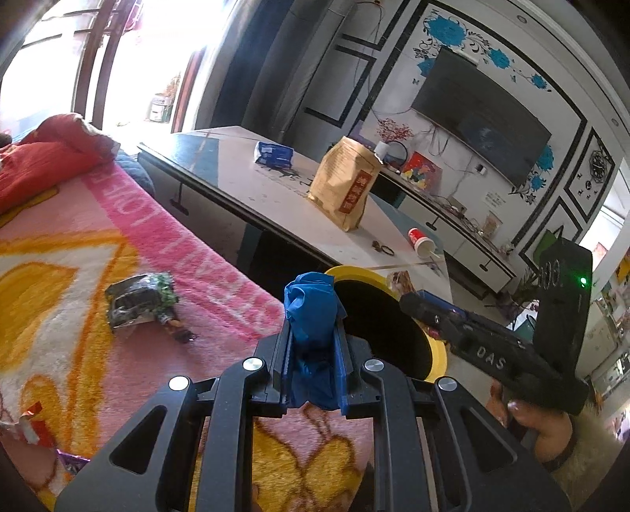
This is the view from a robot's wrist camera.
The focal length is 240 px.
How do the point at column 244, row 115 and the point at column 241, row 418 compare, which is closer to the camera?
the point at column 241, row 418

The point at column 411, row 191 or the point at column 121, row 308: which one is farther away from the camera?
the point at column 411, row 191

Find the depth of the point at column 431, row 175. Measure in feet. Don't use digits.
six feet

